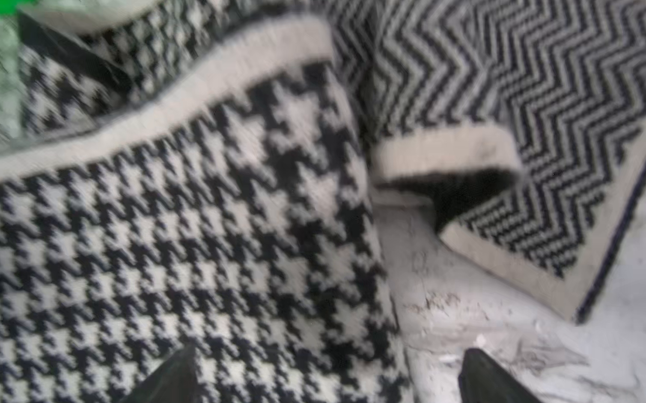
Can you see the scarf? Yes or no?

yes

From the camera, how far is the spot at (243, 210), in m? Just the number.

0.130

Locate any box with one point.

no box in view

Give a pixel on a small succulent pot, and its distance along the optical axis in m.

not in frame

If you stretched a string from the spot at (38, 377) straight to the spot at (181, 359), how long would it be, in m? Just the number.

0.174

